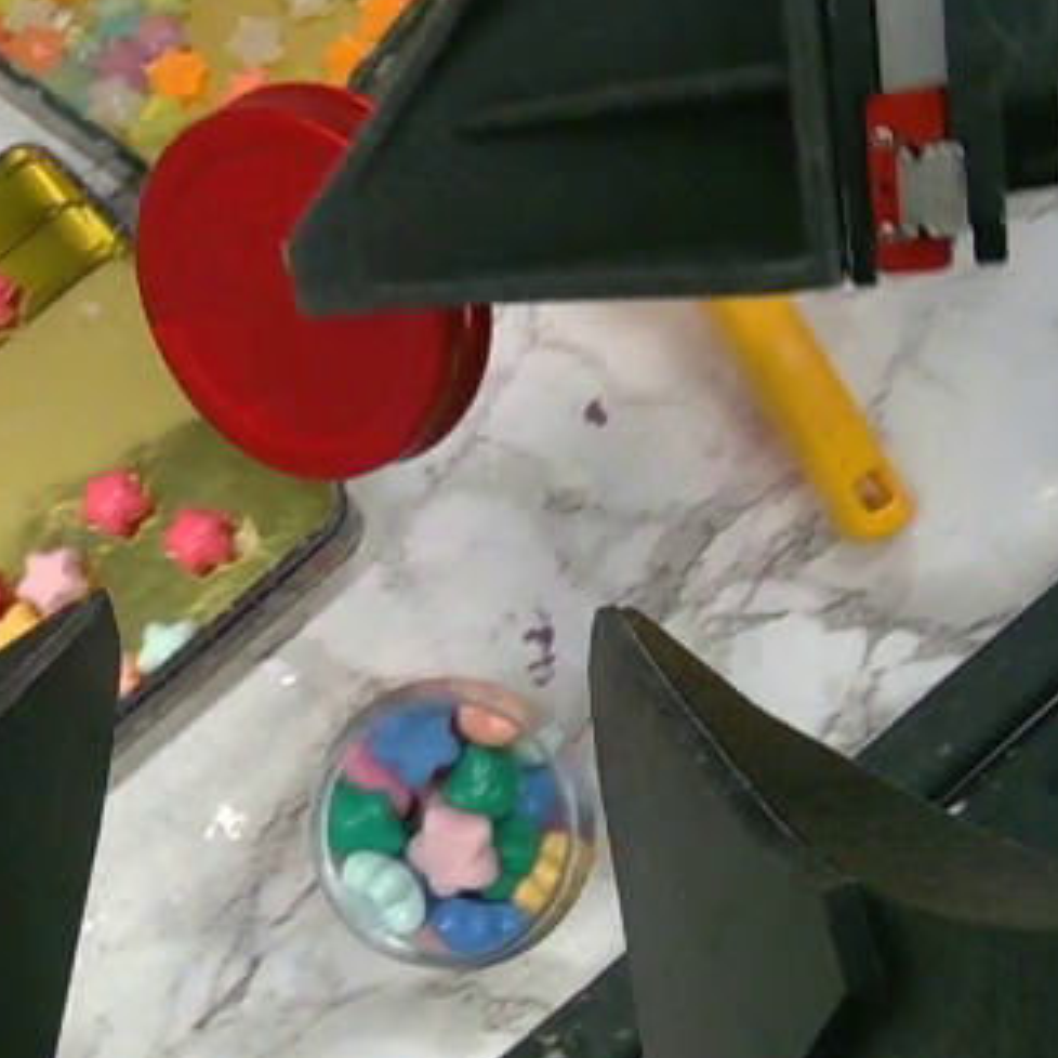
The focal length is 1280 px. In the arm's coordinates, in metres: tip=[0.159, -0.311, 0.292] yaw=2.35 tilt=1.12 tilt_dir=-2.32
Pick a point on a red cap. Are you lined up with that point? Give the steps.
Red cap: at (316, 394)
Spot straight below the gripper: (447, 720)
Offset right in the picture ≈ -0.013 m
Offset up in the picture ≈ 0.044 m
Picture right, in the arm's axes = (cos(yaw), sin(yaw)) = (cos(2.35), sin(2.35)) = (-0.703, 0.711)
Picture up, in the arm's axes = (-sin(yaw), cos(yaw)) = (-0.711, -0.703)
Move = offset right × picture right + offset up × picture up = -0.013 × (-0.703, 0.711) + 0.044 × (-0.711, -0.703) = (-0.022, -0.040) m
New position = tip + move = (0.159, -0.311) + (-0.022, -0.040) = (0.137, -0.351) m
Distance to move = √((-0.022)² + (-0.040)²) = 0.046 m
Lined up (within 0.02 m)? 0.046 ≥ 0.02, so no
